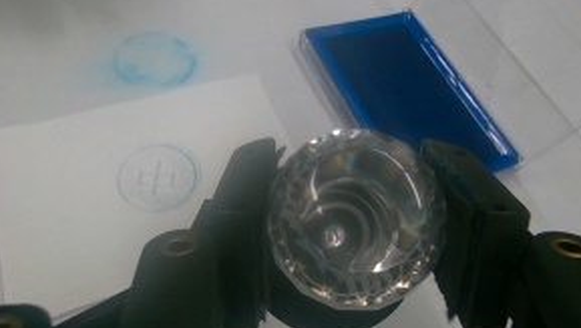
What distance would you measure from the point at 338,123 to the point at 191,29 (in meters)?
0.116

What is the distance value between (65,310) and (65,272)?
17 millimetres

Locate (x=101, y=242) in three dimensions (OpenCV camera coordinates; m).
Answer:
(-0.089, 0.037, 0.210)

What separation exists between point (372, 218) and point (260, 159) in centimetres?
2.7

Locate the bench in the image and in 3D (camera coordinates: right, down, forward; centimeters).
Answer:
(220, 3), at (-4.9, -11.2, 30.7)

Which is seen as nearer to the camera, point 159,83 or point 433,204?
point 433,204

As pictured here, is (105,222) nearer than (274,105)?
Yes

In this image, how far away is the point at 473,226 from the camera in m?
0.076

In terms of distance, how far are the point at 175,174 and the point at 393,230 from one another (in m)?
0.170

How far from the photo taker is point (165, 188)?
229 mm

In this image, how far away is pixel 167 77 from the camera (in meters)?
0.267

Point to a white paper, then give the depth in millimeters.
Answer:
[79, 194], 221 millimeters

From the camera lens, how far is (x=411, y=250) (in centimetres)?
8.3

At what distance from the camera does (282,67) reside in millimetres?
284

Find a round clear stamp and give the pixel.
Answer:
[354, 218]

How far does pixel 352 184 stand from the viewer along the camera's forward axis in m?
0.087

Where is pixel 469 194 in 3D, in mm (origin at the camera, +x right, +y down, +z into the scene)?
(33, 6, 79)

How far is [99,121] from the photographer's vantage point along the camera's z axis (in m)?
0.244

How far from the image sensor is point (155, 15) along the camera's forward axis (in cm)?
29.2

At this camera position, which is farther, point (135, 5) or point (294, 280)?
point (135, 5)
